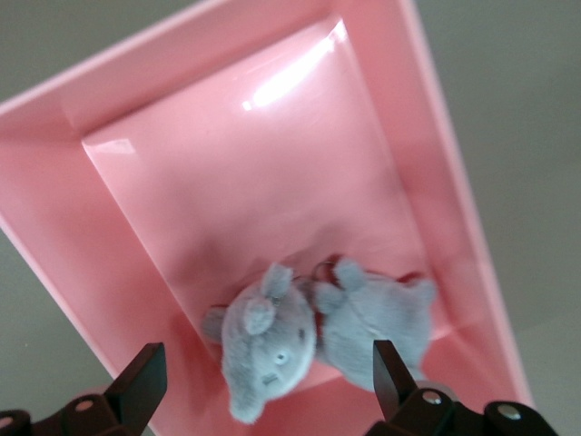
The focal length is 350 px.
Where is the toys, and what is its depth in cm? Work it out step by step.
Pixel: (273, 349)
Endpoints: (222, 371), (311, 309)
Apparent size = sqrt((311 - 222)^2 + (371 - 309)^2) = 108 px
Physical size ≈ 7.9 cm
Distance from the camera = focal length * physical size / apparent size = 350 * 7.9 / 108 = 25.6 cm
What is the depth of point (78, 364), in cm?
33.1
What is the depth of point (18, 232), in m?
0.20
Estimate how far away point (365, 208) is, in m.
0.29
